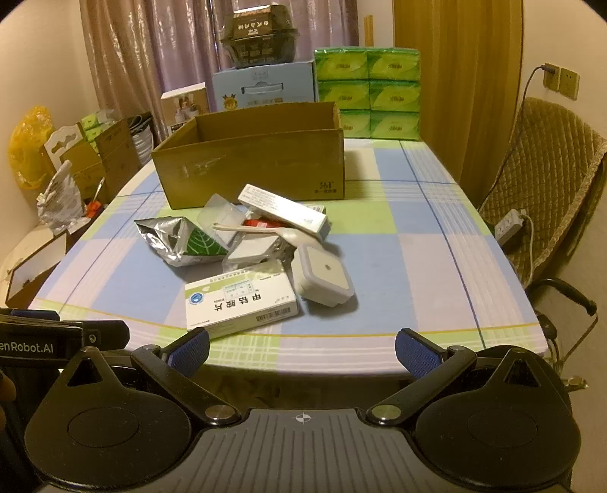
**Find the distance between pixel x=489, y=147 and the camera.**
0.854 metres

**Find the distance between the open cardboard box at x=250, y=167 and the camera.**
0.445 metres

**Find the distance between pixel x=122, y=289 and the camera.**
0.361 metres

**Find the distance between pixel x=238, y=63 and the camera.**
0.612 metres

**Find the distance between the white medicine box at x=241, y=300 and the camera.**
0.307 metres

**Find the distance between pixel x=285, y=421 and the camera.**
0.053 metres

